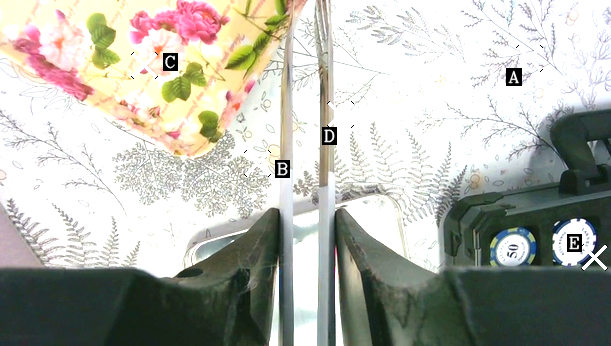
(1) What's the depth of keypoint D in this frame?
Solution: 10.0 inches
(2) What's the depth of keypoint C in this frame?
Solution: 8.9 inches
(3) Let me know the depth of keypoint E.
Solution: 9.9 inches
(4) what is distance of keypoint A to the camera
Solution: 10.5 inches
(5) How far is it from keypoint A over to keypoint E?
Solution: 6.9 inches
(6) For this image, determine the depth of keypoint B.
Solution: 9.9 inches
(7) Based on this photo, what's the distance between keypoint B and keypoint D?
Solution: 3.1 inches
